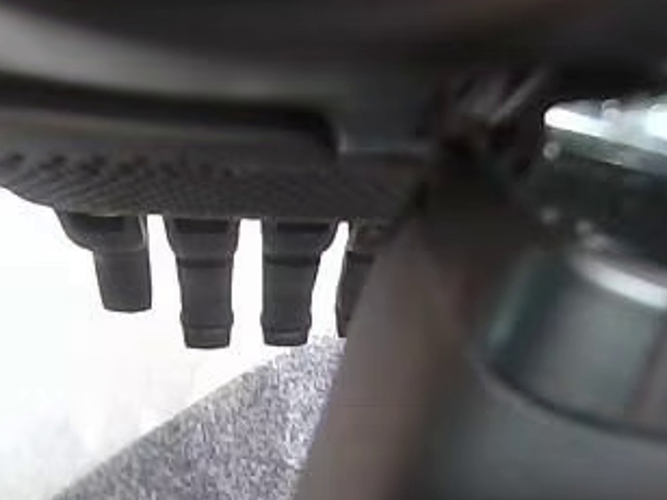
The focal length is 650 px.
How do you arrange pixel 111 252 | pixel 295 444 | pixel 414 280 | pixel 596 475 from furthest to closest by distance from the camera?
1. pixel 295 444
2. pixel 111 252
3. pixel 414 280
4. pixel 596 475

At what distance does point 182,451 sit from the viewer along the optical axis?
0.485 metres

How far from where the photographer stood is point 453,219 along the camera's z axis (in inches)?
2.64

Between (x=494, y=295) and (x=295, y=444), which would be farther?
(x=295, y=444)

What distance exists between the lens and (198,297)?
0.186 m

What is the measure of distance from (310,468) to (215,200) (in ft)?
0.128

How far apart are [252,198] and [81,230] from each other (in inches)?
2.76

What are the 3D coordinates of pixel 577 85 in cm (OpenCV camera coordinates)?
(2.2, -1.4, 6.9)

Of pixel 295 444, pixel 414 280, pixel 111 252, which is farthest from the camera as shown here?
pixel 295 444

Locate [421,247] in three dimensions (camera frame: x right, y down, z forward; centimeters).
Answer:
(0.8, 0.0, 6.6)

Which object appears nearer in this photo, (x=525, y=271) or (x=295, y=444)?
(x=525, y=271)

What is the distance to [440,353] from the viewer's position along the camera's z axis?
66 mm

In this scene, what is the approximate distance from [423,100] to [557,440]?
34 millimetres

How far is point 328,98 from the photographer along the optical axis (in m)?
0.065

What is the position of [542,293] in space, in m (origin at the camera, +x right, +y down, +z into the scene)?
(0.016, 0.004, 0.052)

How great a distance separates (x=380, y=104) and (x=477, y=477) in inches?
1.40

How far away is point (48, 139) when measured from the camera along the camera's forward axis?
0.249ft

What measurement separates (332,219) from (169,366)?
1.496 feet

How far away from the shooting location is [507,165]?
70mm

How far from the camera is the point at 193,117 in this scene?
0.227ft

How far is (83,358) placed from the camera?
0.498 meters

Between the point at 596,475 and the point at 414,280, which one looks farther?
the point at 414,280

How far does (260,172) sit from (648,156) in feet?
0.128
